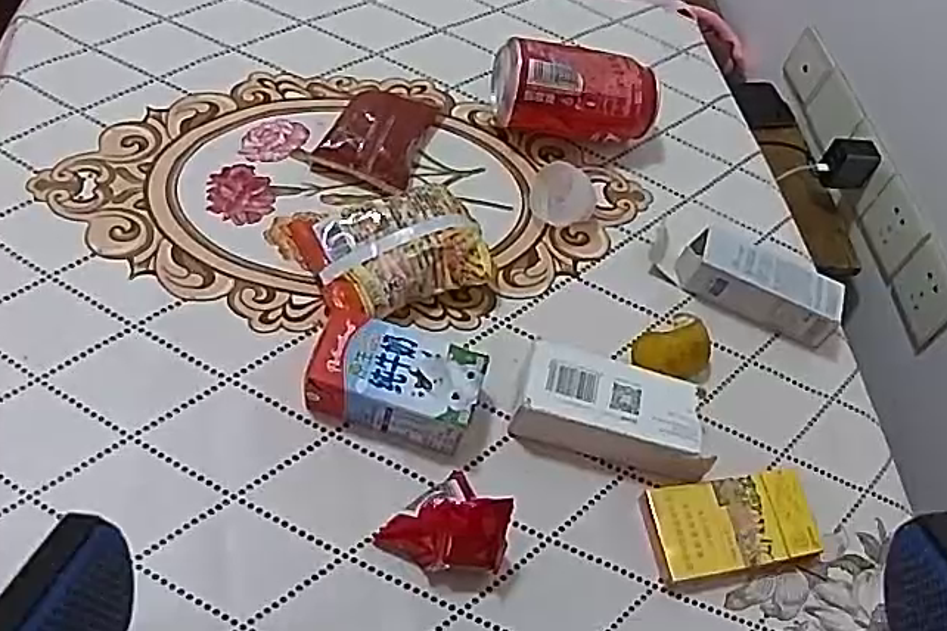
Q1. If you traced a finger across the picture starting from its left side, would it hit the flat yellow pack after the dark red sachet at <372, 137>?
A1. Yes

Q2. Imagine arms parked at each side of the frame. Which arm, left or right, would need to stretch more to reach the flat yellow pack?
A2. Left

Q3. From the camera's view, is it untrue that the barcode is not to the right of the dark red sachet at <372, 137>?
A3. Yes

